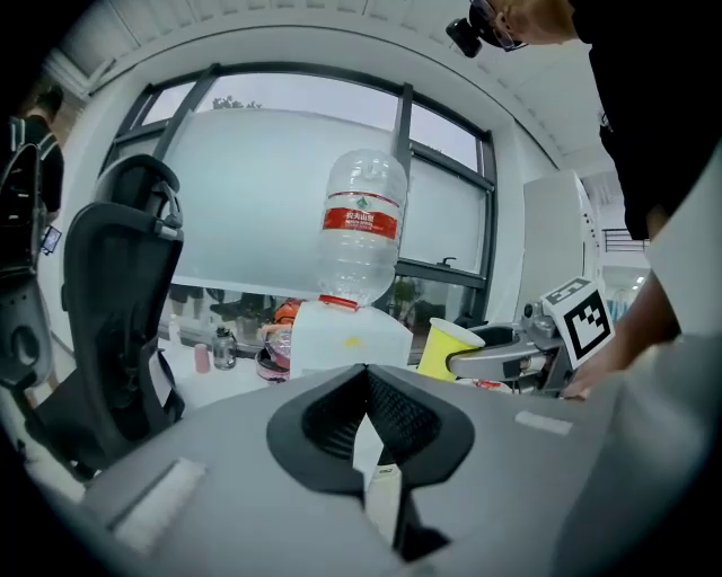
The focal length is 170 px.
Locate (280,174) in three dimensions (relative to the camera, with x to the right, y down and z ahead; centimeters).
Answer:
(-48.6, -66.1, 83.4)

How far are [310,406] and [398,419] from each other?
0.150 feet

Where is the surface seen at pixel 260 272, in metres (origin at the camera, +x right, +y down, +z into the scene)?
(-0.593, -0.082, 0.889)

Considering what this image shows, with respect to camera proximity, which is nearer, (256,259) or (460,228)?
(256,259)

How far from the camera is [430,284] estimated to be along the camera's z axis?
1.20m

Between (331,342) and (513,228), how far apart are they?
147.9cm

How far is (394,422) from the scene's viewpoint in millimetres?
76

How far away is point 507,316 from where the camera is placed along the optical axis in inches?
39.15

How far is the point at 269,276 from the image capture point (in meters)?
0.91

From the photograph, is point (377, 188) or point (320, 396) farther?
point (377, 188)

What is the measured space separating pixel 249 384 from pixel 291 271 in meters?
0.64

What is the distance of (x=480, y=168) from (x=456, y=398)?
6.148 ft

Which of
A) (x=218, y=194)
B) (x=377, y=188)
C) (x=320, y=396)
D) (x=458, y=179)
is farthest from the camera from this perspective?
(x=458, y=179)

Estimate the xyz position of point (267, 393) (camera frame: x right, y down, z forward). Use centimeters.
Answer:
(-4.6, 5.2, 6.8)

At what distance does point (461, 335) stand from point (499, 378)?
0.06m

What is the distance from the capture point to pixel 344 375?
0.299 ft

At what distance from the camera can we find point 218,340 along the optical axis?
26.82 inches

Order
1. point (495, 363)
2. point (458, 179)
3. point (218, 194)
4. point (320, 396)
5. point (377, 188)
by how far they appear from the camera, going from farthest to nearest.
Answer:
point (458, 179) → point (218, 194) → point (377, 188) → point (495, 363) → point (320, 396)

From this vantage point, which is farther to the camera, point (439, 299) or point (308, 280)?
point (439, 299)

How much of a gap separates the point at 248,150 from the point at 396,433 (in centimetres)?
135.5

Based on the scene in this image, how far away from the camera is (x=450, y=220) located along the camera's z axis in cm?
112.9

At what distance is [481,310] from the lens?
3.990ft

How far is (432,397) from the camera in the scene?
6.7 cm
